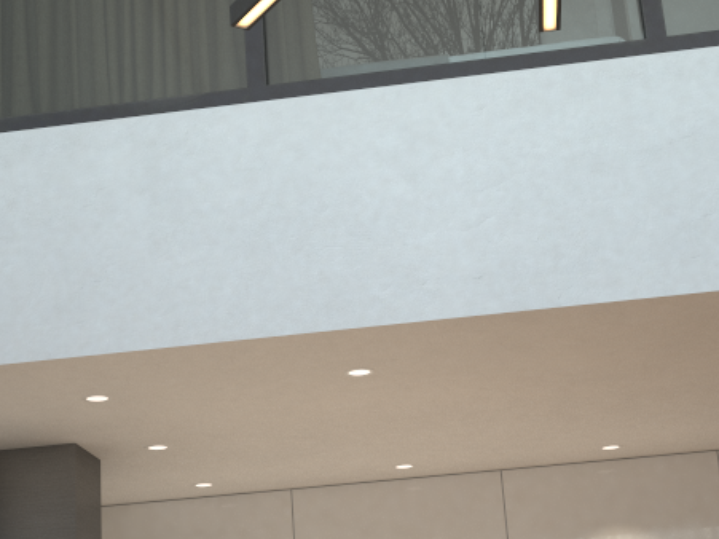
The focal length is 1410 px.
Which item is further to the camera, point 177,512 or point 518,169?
point 177,512

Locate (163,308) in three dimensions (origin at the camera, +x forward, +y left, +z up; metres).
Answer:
(3.86, 0.54, -0.11)

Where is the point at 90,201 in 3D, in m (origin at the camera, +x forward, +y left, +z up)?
(3.99, 0.76, 0.19)

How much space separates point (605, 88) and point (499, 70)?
0.30 metres

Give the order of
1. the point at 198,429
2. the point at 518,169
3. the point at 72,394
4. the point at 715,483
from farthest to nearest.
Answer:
1. the point at 715,483
2. the point at 198,429
3. the point at 72,394
4. the point at 518,169

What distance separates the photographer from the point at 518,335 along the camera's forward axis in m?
3.94

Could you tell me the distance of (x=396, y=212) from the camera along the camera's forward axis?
3869 millimetres

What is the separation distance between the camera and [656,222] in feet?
12.4

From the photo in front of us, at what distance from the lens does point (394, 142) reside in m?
3.94

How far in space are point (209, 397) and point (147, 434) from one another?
0.49 meters

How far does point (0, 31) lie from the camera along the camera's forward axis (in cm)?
427

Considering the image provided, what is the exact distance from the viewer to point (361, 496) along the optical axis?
18.8ft

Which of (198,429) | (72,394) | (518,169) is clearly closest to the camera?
(518,169)

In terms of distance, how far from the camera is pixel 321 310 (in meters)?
3.80

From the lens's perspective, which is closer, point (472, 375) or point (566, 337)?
point (566, 337)

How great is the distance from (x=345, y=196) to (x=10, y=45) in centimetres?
116

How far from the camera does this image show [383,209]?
388cm

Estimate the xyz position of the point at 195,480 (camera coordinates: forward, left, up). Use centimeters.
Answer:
(550, 64, -83)

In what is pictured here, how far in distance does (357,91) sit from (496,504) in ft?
7.40

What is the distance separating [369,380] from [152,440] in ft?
3.12

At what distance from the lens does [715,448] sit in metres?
5.59

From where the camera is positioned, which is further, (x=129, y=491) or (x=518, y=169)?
(x=129, y=491)

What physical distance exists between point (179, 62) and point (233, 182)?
45cm
